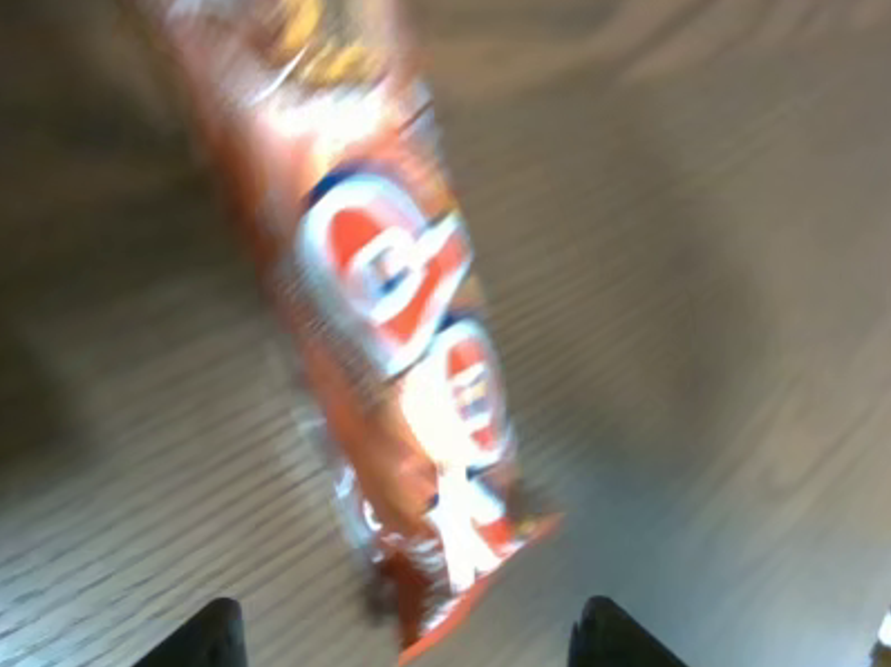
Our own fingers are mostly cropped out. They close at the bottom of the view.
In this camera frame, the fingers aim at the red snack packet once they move up.
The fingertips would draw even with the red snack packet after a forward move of two inches.
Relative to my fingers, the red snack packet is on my left.
